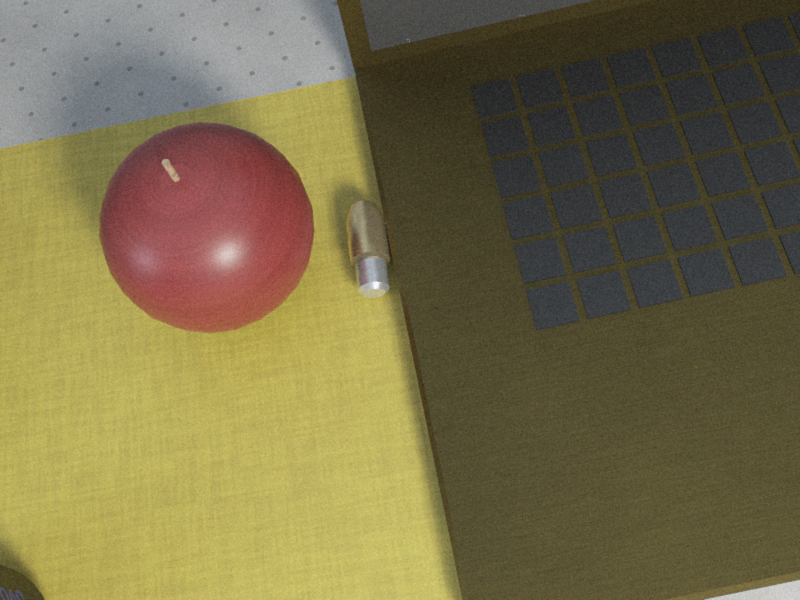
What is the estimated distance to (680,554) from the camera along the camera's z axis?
288 millimetres

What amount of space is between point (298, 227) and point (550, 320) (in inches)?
3.82

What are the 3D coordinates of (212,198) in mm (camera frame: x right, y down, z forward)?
(-62, -34, 294)

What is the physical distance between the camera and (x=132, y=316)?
359mm

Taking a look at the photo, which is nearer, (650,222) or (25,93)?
(650,222)

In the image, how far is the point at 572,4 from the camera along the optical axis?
37.0 cm

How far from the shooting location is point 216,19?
1.366 feet

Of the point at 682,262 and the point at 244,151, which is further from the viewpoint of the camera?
the point at 682,262

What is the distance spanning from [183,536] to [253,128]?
0.573 feet

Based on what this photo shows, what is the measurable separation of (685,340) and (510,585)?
10.6 centimetres

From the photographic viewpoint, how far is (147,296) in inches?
12.02

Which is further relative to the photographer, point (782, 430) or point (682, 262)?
point (682, 262)

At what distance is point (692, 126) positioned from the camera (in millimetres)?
349

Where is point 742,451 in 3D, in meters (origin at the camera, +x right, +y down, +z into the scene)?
(0.115, 0.051, 0.299)

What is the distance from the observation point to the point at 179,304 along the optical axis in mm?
303

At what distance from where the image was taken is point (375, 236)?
1.129 feet

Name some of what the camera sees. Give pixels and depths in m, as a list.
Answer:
- plug (368,248): 0.341 m
